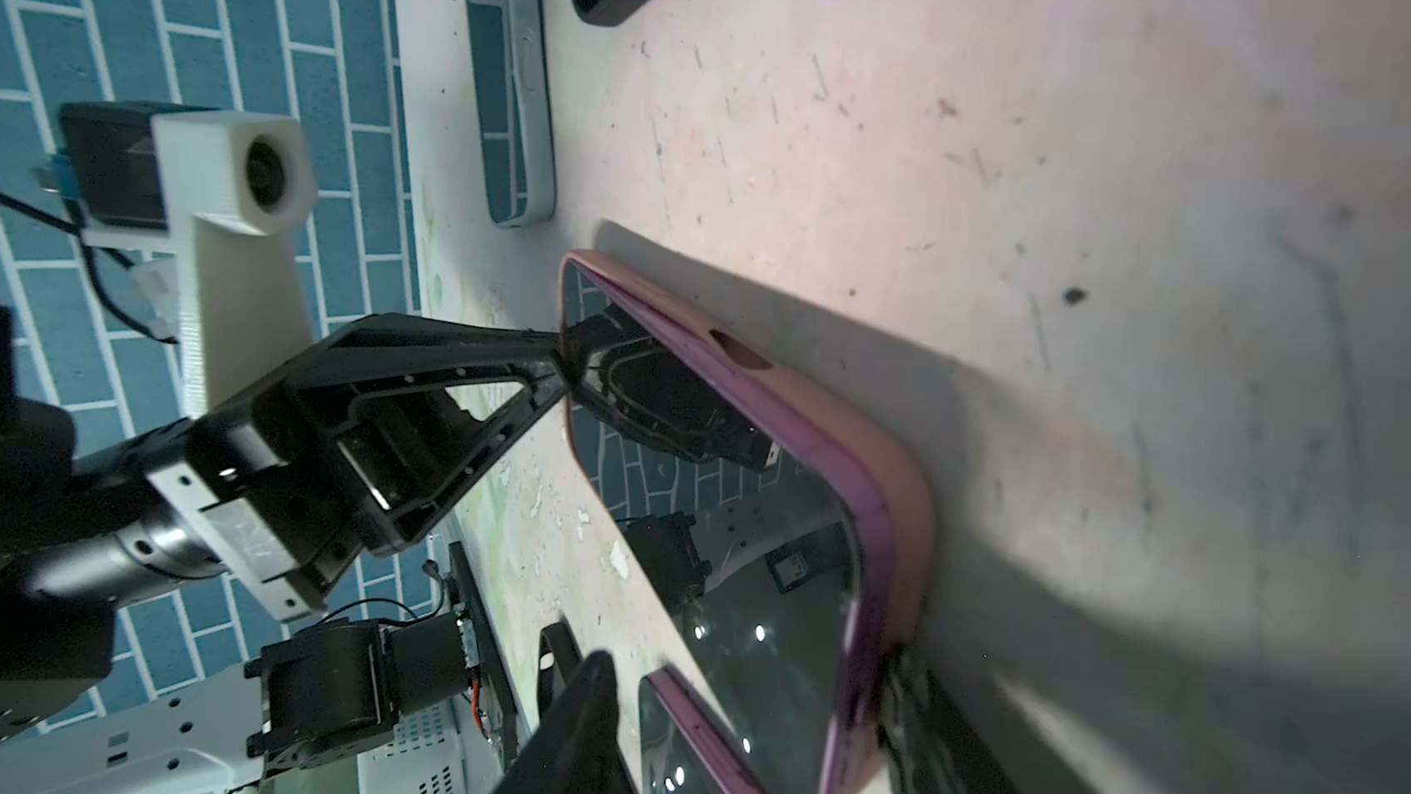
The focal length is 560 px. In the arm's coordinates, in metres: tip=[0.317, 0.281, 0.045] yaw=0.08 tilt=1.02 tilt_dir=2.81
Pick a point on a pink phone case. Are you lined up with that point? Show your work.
Pink phone case: pixel (823, 431)
Where the gripper would land if lowered vertically: (791, 651)
Error right in the image ~ 0.005 m
Error up in the image ~ 0.038 m
Image right, in the arm's axes = (cos(yaw), sin(yaw)) = (cos(0.08), sin(0.08)) = (0.997, 0.080)
Image up, in the arm's axes = (-sin(yaw), cos(yaw)) = (-0.080, 0.997)
Move = error right * image right + error up * image up = 0.005 * (0.997, 0.080) + 0.038 * (-0.080, 0.997) = (0.002, 0.038) m
Goal = tip + move = (0.317, 0.281) + (0.002, 0.038) = (0.319, 0.319) m
Distance to move = sqrt(0.002**2 + 0.038**2) = 0.038 m
Lined up (within 0.02 m)? 0.038 >= 0.02, so no
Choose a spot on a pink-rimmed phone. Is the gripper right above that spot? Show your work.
Pink-rimmed phone: pixel (767, 501)
Where the gripper would land if lowered vertically: (791, 651)
Error right in the image ~ -0.006 m
Error up in the image ~ 0.025 m
Image right, in the arm's axes = (cos(yaw), sin(yaw)) = (cos(0.08), sin(0.08)) = (0.997, 0.080)
Image up, in the arm's axes = (-sin(yaw), cos(yaw)) = (-0.080, 0.997)
Move = error right * image right + error up * image up = -0.006 * (0.997, 0.080) + 0.025 * (-0.080, 0.997) = (-0.008, 0.024) m
Goal = tip + move = (0.317, 0.281) + (-0.008, 0.024) = (0.309, 0.305) m
Distance to move = sqrt((-0.008)**2 + 0.024**2) = 0.025 m
Lined up (within 0.02 m)? 0.025 >= 0.02, so no
